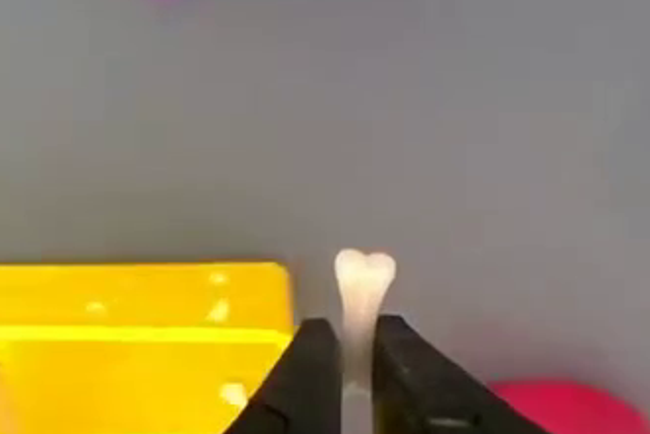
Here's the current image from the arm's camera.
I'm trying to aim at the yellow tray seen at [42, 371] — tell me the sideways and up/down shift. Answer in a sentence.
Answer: Jog 11.7 centimetres to the left and 8.5 centimetres down.
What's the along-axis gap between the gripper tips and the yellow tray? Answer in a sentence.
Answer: The yellow tray is 13.9 centimetres ahead.
